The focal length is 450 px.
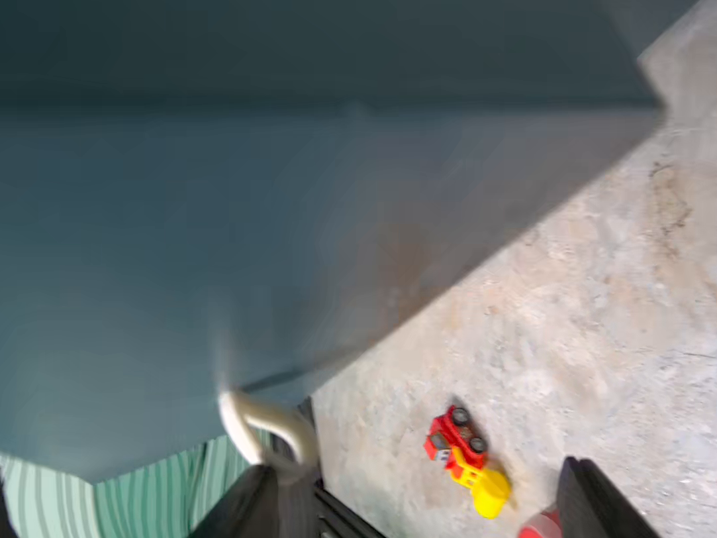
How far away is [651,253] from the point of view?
0.592ft

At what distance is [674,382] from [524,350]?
0.085 metres

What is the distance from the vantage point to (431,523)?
1.323 ft

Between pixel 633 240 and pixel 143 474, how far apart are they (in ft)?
2.292

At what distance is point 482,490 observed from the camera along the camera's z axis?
294 mm

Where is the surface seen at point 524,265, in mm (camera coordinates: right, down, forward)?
(96, -2, 247)

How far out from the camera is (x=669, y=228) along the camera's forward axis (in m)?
0.172

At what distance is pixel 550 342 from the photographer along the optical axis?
0.239 meters

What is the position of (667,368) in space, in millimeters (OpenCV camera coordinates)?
(134, 40, 183)

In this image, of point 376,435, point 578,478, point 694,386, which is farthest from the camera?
point 376,435

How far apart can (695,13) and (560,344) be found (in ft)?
0.503

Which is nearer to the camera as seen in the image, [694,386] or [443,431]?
[694,386]

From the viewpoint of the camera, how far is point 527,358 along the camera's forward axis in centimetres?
25.7

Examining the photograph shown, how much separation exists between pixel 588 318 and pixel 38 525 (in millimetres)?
711

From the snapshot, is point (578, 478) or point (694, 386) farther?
point (694, 386)

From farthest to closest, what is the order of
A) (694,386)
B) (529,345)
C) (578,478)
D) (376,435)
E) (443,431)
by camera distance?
(376,435) > (443,431) > (529,345) > (694,386) > (578,478)

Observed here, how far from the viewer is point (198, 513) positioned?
69.6cm

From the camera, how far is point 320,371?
0.383ft

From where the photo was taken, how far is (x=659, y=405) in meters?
0.190

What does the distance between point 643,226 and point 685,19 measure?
0.254 ft

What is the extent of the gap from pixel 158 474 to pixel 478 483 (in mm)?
542

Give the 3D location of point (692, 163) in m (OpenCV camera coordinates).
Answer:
(0.131, -0.039, 0.160)

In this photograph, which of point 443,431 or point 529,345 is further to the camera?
point 443,431
